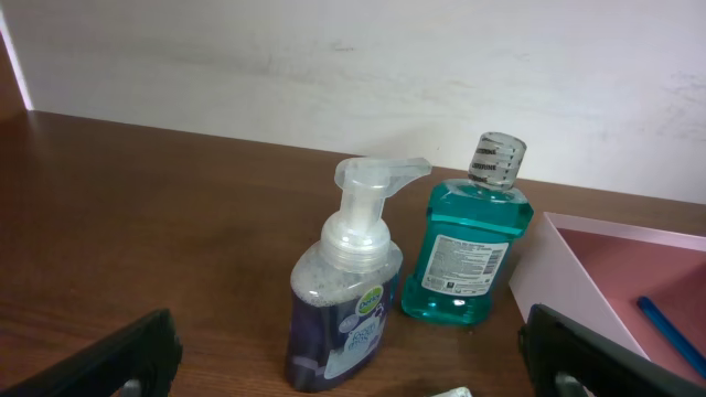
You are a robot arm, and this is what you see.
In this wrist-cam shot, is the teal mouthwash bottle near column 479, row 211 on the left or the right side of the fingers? right
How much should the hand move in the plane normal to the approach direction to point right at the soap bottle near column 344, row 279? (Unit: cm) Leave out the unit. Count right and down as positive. -0.5, 5.9
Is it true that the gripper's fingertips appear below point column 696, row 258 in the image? Yes.
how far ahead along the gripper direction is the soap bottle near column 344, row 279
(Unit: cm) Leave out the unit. 9.3
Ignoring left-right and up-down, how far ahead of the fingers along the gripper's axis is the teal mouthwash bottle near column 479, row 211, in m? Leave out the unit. 0.156
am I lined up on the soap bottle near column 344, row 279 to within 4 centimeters No.
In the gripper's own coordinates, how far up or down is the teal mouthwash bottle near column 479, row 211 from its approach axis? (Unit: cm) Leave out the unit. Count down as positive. 4.8
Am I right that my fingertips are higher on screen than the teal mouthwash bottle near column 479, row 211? No.
